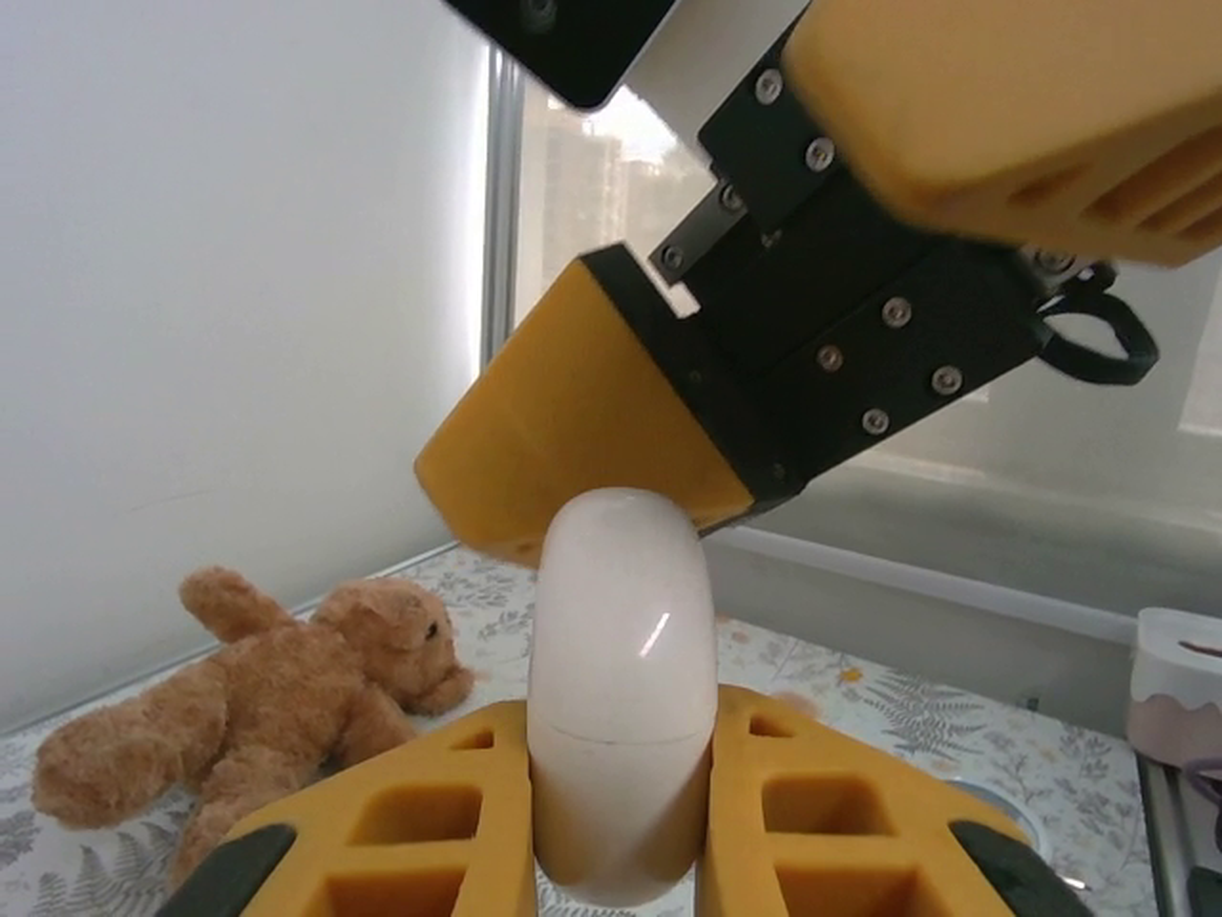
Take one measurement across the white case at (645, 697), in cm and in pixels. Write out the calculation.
Physical span ≈ 2.0 cm
Endpoints: (527, 697), (716, 697)
Span in the image = 716 - 527 = 189 px
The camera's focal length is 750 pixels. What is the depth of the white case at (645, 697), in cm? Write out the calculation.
Distance from the camera = focal length × physical span / span in the image = 750 × 2.0 / 189 = 7.9 cm
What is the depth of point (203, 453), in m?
0.690
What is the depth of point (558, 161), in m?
0.885
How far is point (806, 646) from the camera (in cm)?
73.9
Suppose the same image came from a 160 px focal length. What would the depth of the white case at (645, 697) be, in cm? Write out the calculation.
Distance from the camera = focal length × physical span / span in the image = 160 × 2.0 / 189 = 1.7 cm
